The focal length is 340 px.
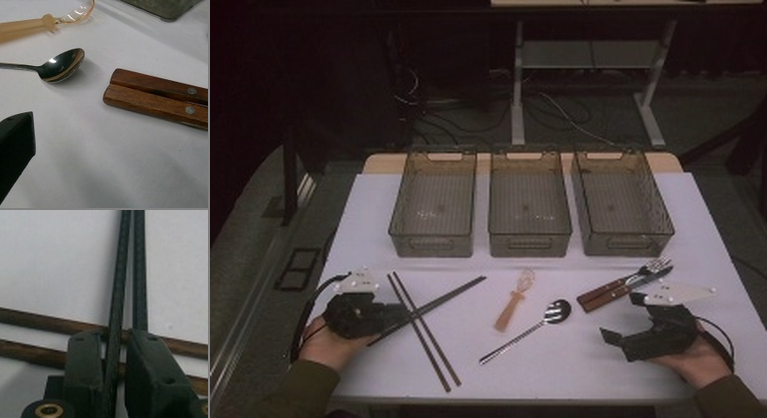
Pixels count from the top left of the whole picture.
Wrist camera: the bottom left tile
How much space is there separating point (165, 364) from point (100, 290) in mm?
69

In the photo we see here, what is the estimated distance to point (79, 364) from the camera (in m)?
0.083

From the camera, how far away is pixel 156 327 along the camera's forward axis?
142 mm

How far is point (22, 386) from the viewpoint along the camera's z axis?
11.7 cm

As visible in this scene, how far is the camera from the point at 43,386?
0.389 ft

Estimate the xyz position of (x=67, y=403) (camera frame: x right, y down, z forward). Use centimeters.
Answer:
(-0.8, 1.9, 7.0)

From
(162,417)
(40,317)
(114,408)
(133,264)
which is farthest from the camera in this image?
(133,264)

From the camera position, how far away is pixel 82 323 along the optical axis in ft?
0.429

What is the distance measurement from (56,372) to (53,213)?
0.080 metres

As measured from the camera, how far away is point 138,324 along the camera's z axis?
130mm

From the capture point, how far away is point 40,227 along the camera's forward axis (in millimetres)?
156

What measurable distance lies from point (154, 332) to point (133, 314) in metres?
0.012

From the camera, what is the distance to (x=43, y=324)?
0.129m

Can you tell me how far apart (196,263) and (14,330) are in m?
0.093

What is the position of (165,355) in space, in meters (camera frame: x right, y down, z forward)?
(0.016, 0.011, 0.087)

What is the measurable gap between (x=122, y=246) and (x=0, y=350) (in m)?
0.075

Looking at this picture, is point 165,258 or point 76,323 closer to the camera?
point 76,323

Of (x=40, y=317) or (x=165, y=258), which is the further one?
(x=165, y=258)

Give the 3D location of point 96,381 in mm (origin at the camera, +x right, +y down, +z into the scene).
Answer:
(-2, 16, 77)

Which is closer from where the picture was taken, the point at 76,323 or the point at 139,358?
the point at 139,358

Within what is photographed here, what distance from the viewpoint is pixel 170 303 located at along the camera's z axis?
0.492ft

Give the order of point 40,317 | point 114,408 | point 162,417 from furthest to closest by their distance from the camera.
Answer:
point 40,317 > point 114,408 > point 162,417
